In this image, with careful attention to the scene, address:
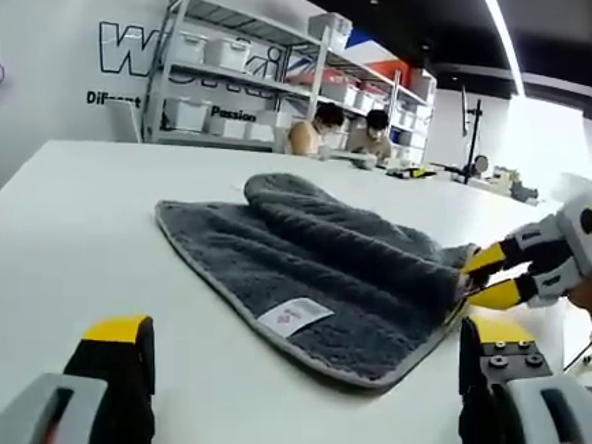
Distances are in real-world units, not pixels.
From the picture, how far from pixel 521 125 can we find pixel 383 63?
339.3 centimetres

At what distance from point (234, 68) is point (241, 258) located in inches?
84.17

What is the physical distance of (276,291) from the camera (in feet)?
0.76

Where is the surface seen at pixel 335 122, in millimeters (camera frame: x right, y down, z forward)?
(325, -828, 2291)

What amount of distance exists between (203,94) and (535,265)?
2865 mm

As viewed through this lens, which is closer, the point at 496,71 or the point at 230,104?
the point at 230,104

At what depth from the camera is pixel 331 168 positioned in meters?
1.16

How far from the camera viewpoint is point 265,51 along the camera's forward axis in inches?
107.90

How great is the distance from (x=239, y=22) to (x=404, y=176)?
2.08m

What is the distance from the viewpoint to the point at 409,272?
234 mm

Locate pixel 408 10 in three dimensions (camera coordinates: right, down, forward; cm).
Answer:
(142.5, -272.8, 279.8)

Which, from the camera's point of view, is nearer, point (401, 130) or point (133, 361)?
point (133, 361)

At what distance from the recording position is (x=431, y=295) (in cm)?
21.9

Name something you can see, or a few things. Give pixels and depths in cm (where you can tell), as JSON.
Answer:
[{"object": "grey terry towel", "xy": [327, 269], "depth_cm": 25.7}, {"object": "white table", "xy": [66, 230]}]

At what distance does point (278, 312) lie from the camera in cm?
20.2

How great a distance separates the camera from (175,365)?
146mm

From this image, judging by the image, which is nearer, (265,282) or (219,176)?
(265,282)

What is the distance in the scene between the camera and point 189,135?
6.737ft
